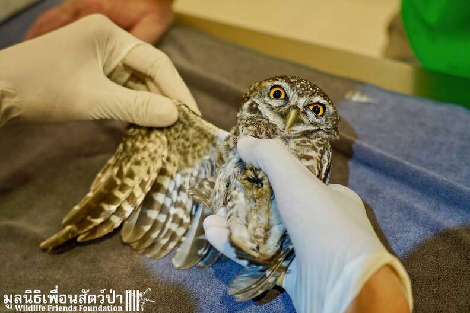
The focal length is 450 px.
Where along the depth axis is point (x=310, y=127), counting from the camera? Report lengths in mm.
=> 254 mm
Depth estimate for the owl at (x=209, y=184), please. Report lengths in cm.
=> 28.8 cm
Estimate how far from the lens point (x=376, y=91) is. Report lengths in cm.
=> 38.7 cm
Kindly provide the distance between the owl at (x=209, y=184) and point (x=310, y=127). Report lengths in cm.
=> 7.6 cm
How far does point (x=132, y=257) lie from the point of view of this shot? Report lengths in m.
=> 0.289 m
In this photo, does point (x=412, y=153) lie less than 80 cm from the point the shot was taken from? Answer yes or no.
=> yes
